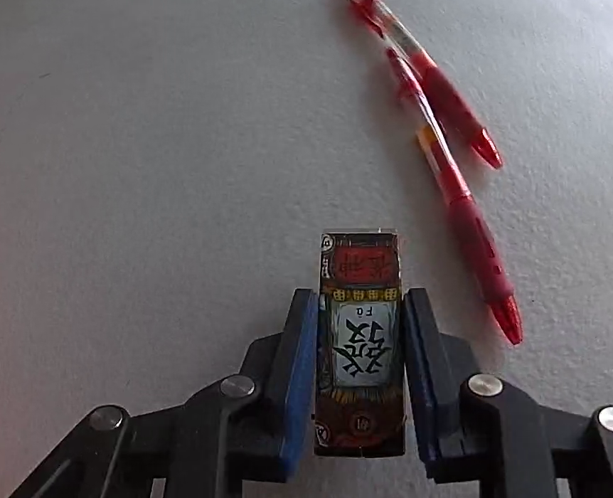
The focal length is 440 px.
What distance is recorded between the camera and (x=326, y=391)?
11.2 centimetres

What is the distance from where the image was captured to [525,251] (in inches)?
6.20

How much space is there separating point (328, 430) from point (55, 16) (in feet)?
0.870

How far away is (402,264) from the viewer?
15.4cm

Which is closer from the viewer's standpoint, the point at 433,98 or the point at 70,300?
the point at 70,300

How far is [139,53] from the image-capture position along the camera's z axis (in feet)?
0.634

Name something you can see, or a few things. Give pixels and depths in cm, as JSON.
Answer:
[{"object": "small printed box", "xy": [360, 342], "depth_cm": 11.5}]

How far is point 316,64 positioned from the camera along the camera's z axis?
193mm

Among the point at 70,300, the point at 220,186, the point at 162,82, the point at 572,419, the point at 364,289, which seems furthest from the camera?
the point at 162,82

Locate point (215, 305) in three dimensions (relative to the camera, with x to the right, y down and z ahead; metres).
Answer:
(-0.031, 0.019, 0.145)

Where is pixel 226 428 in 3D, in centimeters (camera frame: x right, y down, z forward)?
(-1.5, 3.3, 7.5)

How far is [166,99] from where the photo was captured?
18.1cm

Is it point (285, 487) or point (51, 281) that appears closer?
point (285, 487)

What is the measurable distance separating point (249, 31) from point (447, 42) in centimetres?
10.6

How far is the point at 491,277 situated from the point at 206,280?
0.096m

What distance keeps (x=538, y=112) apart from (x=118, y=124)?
0.202 metres

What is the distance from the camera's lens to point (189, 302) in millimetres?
145

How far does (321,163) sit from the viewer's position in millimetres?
170
